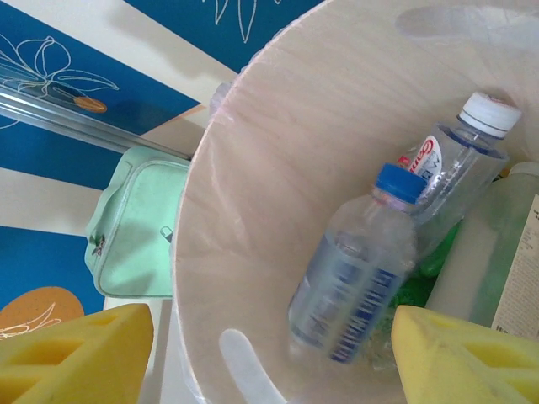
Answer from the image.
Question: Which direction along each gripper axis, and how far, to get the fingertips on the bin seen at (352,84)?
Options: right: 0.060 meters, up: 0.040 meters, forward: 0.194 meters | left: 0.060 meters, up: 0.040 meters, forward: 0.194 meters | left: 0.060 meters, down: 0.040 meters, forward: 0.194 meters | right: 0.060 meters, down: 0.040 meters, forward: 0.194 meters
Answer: right: 0.060 meters, up: 0.040 meters, forward: 0.194 meters

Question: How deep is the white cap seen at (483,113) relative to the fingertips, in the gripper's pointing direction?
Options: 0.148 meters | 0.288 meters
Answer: 0.148 meters

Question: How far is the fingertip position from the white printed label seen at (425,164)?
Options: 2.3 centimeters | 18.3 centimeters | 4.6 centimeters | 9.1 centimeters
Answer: 18.3 centimeters

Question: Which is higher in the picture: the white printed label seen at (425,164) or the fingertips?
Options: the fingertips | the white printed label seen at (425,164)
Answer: the white printed label seen at (425,164)

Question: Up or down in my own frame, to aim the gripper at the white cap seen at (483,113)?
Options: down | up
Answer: up

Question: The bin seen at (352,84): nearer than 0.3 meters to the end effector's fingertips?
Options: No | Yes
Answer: Yes

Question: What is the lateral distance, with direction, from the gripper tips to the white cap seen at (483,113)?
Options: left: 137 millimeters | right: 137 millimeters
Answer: right: 137 millimeters

